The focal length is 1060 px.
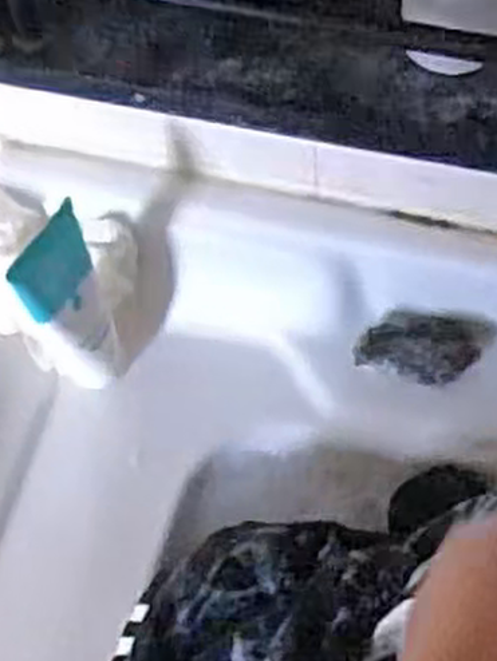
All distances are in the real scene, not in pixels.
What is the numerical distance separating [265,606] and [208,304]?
0.697 feet

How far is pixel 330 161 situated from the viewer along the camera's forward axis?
686mm

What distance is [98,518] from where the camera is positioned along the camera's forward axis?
2.336ft

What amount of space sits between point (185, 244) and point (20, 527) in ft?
0.70

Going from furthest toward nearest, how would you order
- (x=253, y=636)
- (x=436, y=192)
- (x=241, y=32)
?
(x=436, y=192) → (x=253, y=636) → (x=241, y=32)

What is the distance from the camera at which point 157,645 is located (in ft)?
2.02

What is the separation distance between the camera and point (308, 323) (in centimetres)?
72.8

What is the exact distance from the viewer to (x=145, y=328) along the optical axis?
0.73m

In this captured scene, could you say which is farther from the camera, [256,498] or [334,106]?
[256,498]

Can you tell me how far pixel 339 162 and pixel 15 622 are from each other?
14.10 inches

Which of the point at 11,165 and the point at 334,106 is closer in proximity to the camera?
the point at 334,106

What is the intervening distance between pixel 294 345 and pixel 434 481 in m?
0.14

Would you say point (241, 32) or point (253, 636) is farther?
point (253, 636)

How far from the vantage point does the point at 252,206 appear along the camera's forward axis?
2.319 ft

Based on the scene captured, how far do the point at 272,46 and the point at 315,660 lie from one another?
0.35m

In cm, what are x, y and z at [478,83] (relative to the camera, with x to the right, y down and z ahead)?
(9.9, -10.6, 44.8)

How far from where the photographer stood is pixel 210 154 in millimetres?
694

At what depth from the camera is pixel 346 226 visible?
0.70 m

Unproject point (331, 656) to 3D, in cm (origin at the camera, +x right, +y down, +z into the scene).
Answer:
(4.8, 18.8, 60.1)

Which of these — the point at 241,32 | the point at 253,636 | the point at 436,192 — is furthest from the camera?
the point at 436,192

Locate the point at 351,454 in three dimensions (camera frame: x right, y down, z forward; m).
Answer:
(0.071, 0.086, 0.725)

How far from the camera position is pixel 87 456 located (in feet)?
2.36

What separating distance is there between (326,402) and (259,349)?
59 mm
